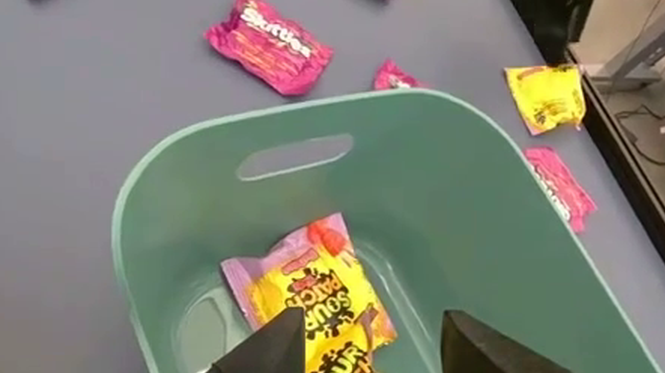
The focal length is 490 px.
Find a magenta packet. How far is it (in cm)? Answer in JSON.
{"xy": [575, 205], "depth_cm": 41.5}
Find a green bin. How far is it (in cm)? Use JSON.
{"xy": [465, 241], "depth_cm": 27.0}
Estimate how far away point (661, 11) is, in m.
2.780
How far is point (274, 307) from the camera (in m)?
0.268
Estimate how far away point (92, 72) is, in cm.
30.4
